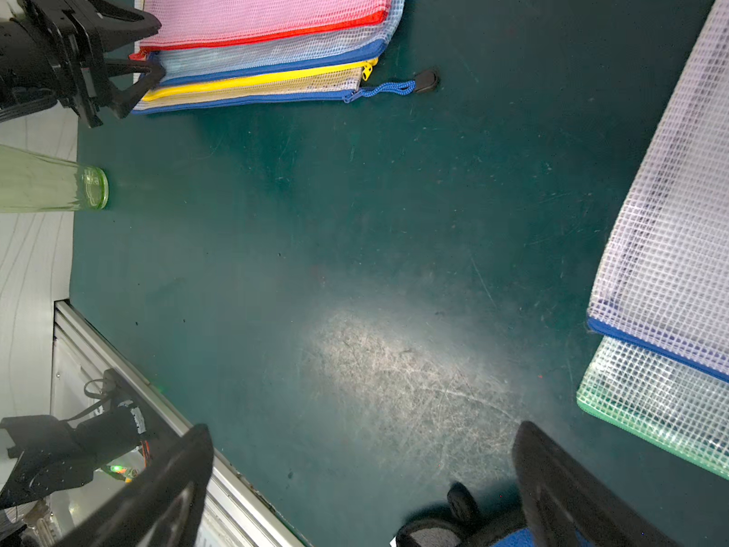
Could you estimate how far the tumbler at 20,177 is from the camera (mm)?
around 361 mm
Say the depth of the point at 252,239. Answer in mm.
around 325 mm
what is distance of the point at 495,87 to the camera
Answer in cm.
around 21.3 cm
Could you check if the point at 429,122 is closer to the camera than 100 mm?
no
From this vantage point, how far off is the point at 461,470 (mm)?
around 245 mm
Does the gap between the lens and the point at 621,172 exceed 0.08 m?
yes
